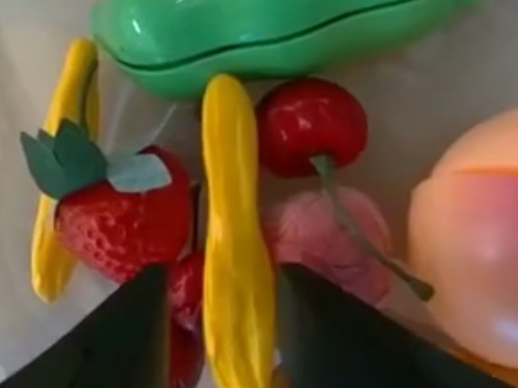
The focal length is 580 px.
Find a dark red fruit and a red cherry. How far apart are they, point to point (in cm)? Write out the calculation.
Dark red fruit: pixel (186, 274), depth: about 11.9 cm
Red cherry: pixel (308, 114), depth: about 11.3 cm
Gap across the image: about 4.0 cm
Depth gap = 11.9 - 11.3 = 0.6 cm
Straight-line distance = sqrt(gap across the image^2 + depth gap^2) = sqrt(4.0^2 + 0.6^2) = 4.0 cm
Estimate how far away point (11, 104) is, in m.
0.159
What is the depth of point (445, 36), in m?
0.132
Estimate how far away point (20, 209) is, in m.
0.161
